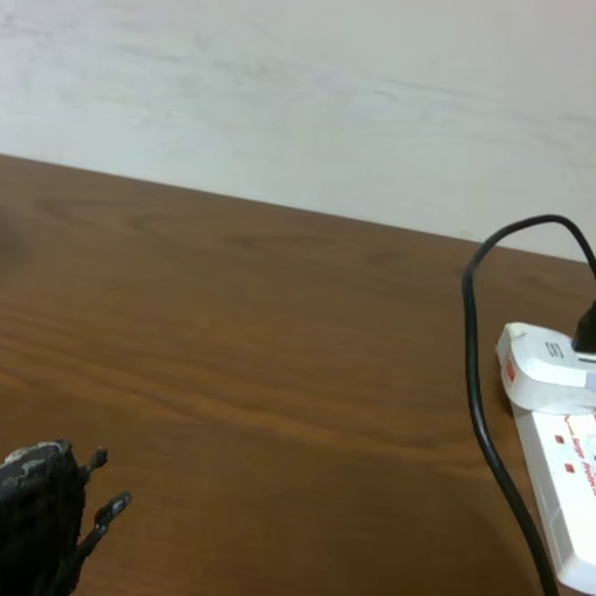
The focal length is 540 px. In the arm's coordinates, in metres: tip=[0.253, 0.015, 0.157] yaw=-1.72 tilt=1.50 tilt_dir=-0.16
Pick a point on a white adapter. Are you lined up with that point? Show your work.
White adapter: at (562, 383)
Where the gripper would land if lowered straight down: below the picture
Gap right in the picture ≈ 0.157 m
Gap up in the picture ≈ 0.210 m
Picture right, in the arm's axes = (cos(yaw), sin(yaw)) = (cos(-1.72), sin(-1.72)) = (-0.149, -0.989)
Picture up, in the arm's axes = (-sin(yaw), cos(yaw)) = (0.989, -0.149)
Move = gap right × picture right + gap up × picture up = 0.157 × (-0.149, -0.989) + 0.210 × (0.989, -0.149) = (0.184, -0.187) m
Goal = tip + move = (0.253, 0.015) + (0.184, -0.187) = (0.437, -0.172) m
Length of the move = √(0.184² + (-0.187)²) = 0.262 m
Lined up (within 0.02 m)? 0.262 ≥ 0.02, so no
